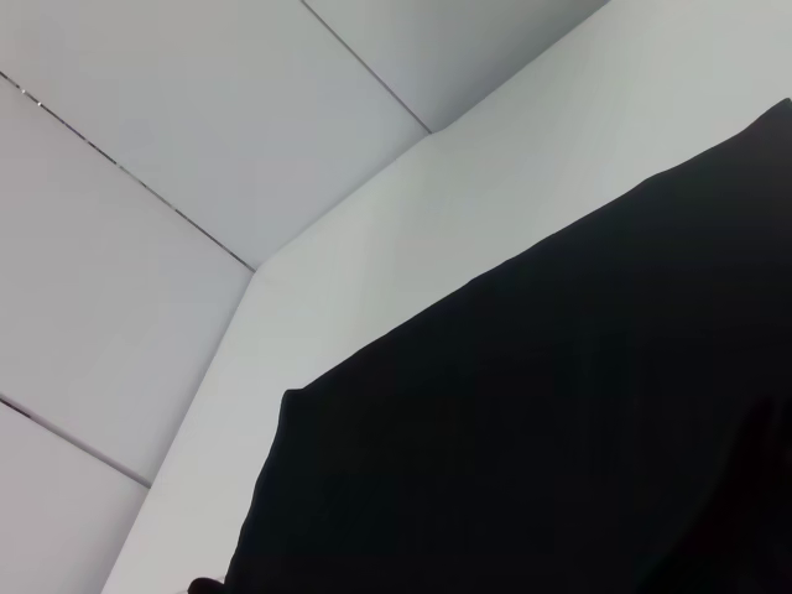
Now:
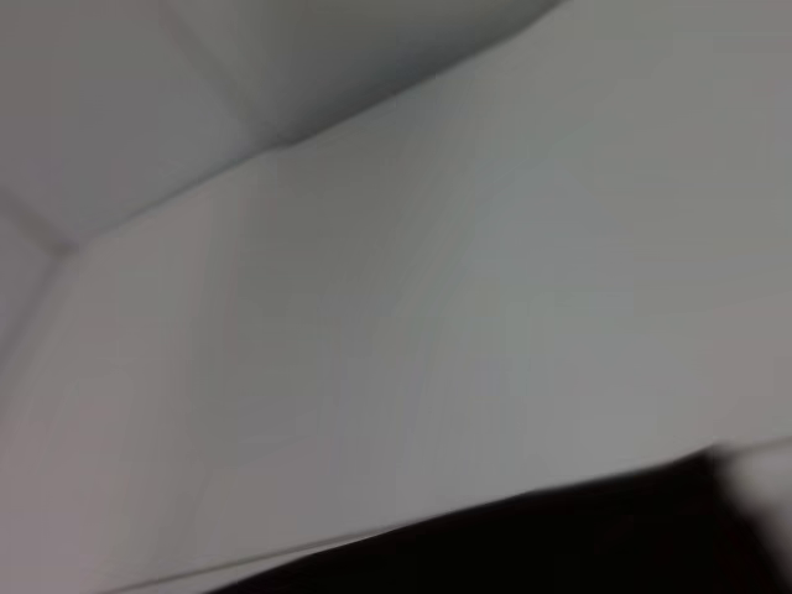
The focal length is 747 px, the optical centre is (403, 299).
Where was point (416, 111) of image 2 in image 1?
[520, 84]
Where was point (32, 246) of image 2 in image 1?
[172, 261]
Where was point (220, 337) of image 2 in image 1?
[343, 323]
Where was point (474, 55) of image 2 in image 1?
[576, 20]
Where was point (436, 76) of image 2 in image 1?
[538, 47]
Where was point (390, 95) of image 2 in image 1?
[493, 74]
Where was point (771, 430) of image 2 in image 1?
out of view
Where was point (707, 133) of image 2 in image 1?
out of view
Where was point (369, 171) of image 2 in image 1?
[476, 148]
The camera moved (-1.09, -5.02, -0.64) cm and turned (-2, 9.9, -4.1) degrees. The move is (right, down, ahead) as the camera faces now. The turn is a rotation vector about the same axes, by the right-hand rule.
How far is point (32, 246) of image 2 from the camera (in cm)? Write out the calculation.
Same point in image 1: (172, 261)
Lens distortion: small
With the camera's turn undone = (172, 261) rotated by (2, -9.9, 4.1) degrees = (25, 208)
Disparity in y = 208 - 246 = -38 px
Pixels from centre = 208 - 299 = -91 px
Depth = (focal length × move down - pixels from centre × move ahead) / disparity = (747 × (-5.02) - (-91) × (-0.64)) / (-38) = (-3749.94 - 58.24) / (-38) = -3808.18 / (-38) = 100.2 cm
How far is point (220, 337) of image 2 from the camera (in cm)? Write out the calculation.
Same point in image 1: (343, 323)
Lens distortion: small
With the camera's turn undone = (343, 323) rotated by (2, -9.9, 4.1) degrees = (209, 288)
Disparity in y = 288 - 337 = -49 px
Pixels from centre = 288 - 299 = -11 px
Depth = (focal length × move down - pixels from centre × move ahead) / disparity = (747 × (-5.02) - (-11) × (-0.64)) / (-49) = (-3749.94 - 7.04) / (-49) = -3756.98 / (-49) = 76.7 cm
